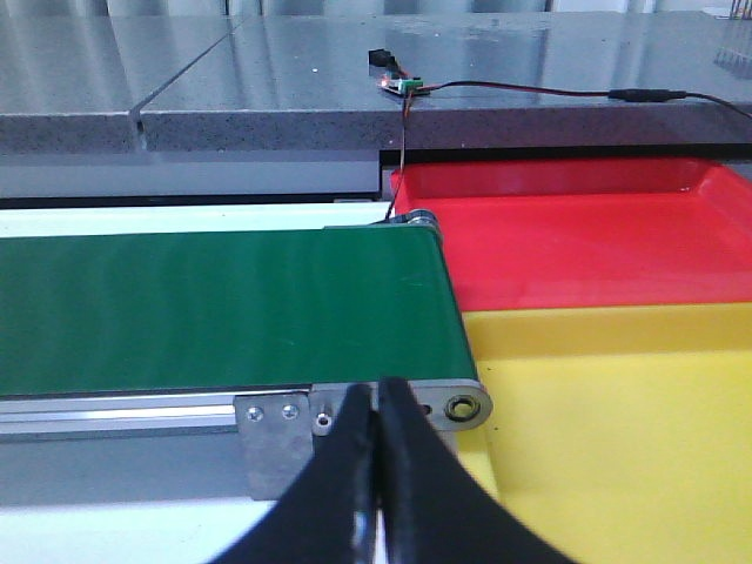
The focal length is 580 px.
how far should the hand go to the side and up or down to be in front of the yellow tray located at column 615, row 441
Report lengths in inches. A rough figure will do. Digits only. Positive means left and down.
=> -5, +5
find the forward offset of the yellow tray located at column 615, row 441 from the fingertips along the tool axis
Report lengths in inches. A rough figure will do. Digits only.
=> 7
